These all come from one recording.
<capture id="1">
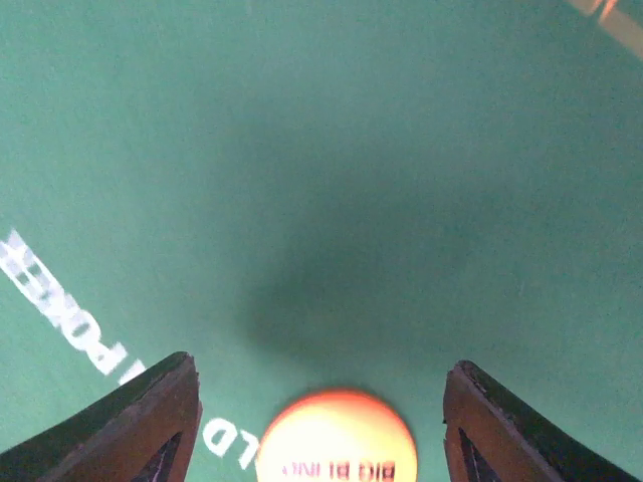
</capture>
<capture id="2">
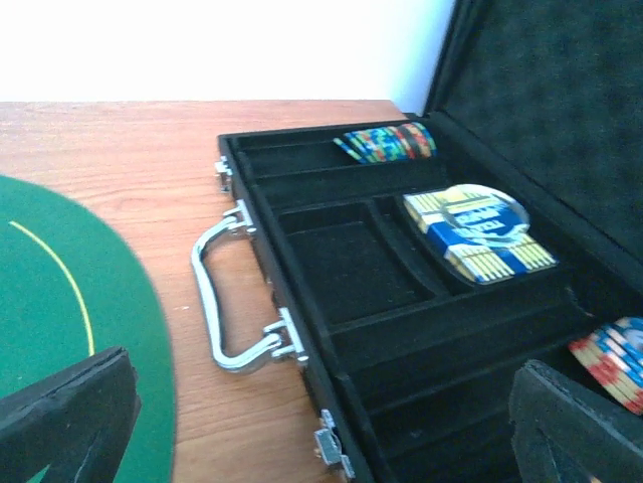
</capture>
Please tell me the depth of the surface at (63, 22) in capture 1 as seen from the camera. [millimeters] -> 107 mm
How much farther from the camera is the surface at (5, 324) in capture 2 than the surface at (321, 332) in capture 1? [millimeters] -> 88 mm
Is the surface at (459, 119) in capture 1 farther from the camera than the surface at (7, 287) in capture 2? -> No
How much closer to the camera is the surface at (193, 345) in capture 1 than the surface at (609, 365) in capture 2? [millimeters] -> 74 mm
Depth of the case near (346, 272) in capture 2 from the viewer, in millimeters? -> 252 mm
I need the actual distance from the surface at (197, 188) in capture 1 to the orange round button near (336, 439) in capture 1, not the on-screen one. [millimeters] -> 85 mm
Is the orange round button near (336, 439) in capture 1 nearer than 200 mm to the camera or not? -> Yes
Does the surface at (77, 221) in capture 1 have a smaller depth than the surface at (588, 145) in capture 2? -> Yes
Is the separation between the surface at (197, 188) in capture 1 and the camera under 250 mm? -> Yes
